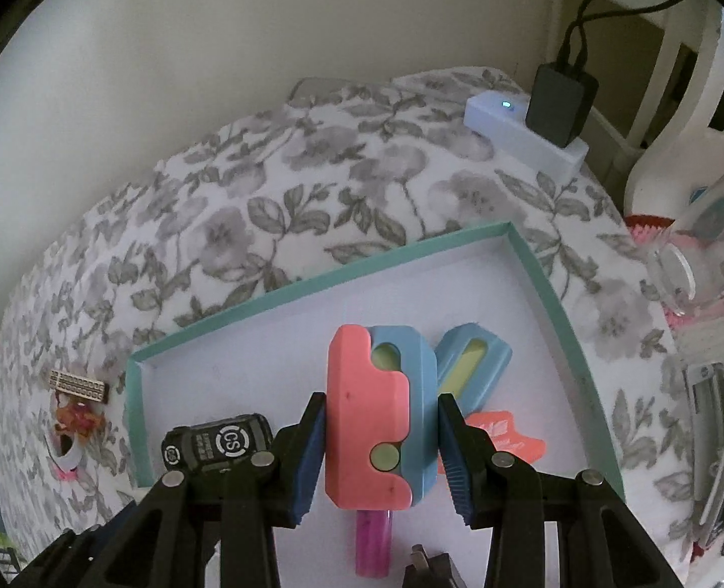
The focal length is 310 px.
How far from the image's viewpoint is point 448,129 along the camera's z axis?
0.26 meters

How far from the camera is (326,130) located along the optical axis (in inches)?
11.28

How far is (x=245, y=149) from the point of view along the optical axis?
0.992 ft

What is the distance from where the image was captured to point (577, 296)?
0.565ft

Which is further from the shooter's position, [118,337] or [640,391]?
[118,337]

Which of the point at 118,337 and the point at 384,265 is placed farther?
the point at 118,337

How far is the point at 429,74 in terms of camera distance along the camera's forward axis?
0.31 metres

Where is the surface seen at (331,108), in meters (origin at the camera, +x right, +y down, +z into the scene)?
(-0.036, -0.211, 0.306)

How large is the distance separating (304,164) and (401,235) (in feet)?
0.41

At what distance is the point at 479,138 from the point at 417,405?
0.25 meters

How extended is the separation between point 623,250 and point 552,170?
0.09 meters

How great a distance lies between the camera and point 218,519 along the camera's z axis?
0.06 metres

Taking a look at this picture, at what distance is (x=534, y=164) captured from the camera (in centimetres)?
22.1

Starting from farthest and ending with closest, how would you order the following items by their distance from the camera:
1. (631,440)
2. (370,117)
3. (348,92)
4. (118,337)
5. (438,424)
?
(348,92) > (370,117) > (118,337) > (631,440) > (438,424)

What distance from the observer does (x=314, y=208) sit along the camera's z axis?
9.46 inches

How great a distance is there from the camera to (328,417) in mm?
104

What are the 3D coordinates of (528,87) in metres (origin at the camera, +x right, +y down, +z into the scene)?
(0.248, -0.328, 0.349)

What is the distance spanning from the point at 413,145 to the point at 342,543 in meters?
0.31

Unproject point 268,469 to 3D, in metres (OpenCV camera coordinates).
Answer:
(-0.025, 0.045, 0.069)

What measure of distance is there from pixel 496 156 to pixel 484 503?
10.29 inches

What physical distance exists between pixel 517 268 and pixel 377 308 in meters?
0.09

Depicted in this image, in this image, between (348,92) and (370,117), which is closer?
(370,117)

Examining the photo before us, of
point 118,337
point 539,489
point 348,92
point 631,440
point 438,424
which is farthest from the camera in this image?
point 348,92
